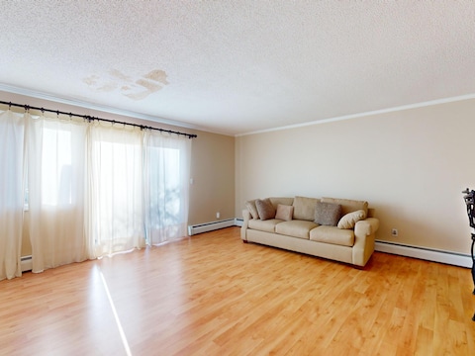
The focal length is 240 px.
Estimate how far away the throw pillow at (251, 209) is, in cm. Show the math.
Edges: (250, 199), (254, 219)
Real size ≈ 38.8 cm
Apparent size = √((254 − 250)² + (219 − 199)²) = 20 px
Distance = focal length × real size / apparent size = 240 × 38.8 / 20 = 465.6 cm
